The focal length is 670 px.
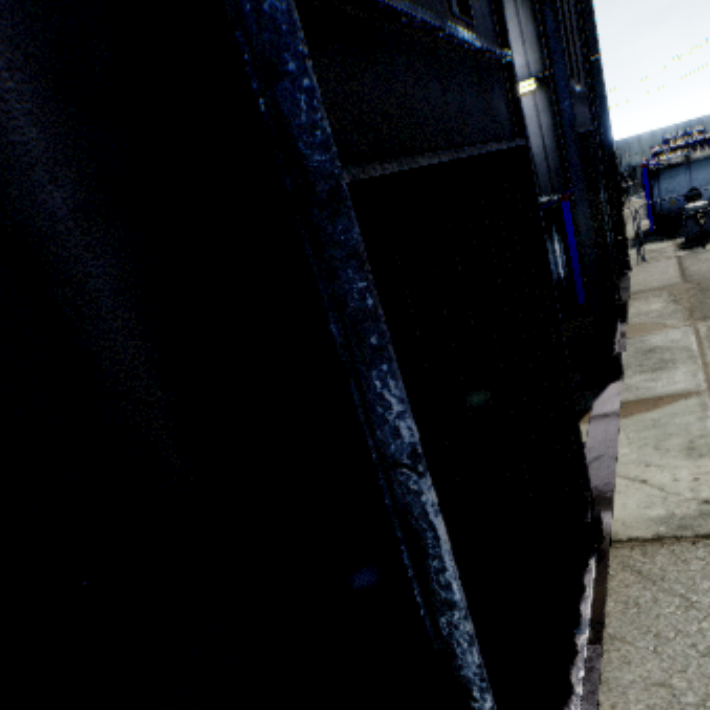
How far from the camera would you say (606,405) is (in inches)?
442

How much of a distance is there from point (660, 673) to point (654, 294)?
47.8 feet

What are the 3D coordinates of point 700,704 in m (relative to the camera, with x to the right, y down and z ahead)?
(2.75, 2.78, 4.68)

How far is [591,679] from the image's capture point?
5.25m

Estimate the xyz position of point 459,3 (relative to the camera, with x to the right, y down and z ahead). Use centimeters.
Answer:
(81, -251, 543)

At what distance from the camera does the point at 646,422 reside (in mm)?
10192

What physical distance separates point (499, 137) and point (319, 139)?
3.66 metres

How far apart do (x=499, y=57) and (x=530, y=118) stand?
52.6 feet

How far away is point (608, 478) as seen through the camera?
8674mm

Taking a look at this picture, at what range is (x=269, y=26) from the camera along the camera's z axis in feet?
8.18

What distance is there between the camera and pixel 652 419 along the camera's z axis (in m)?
10.2

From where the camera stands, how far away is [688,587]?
6.08m

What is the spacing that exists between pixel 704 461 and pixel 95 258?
27.3 feet

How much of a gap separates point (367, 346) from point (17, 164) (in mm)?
1248

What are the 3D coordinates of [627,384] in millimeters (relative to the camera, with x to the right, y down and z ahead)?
(5055, 592, 12038)

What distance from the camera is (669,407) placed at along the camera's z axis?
10.5 metres

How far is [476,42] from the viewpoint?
203 inches
